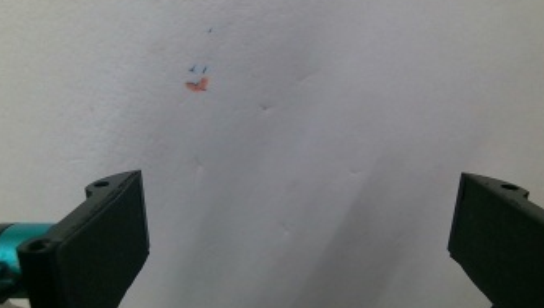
**What depth would a depth sensor at the camera report for pixel (536, 218)?**
Maybe 73 millimeters.

**Say whether pixel (455, 290) is located less than 96 millimeters from the camera that shot this. (yes/no)**
No.

**Depth estimate for pixel (15, 0), please.**
Somewhere near 149 millimeters.

**the camera and pixel (323, 273) less than 300 millimeters apart? (yes/no)**
Yes.

**How far from pixel (159, 41) is pixel (15, 0)?**
~66 millimeters

**How far apart, point to point, are pixel (317, 64) and pixel (323, 273)?**
Just about 87 millimeters.

**What is the depth value of pixel (159, 41)?**
Maybe 145 millimeters.

**depth of pixel (320, 12)**
Estimated at 139 millimeters.

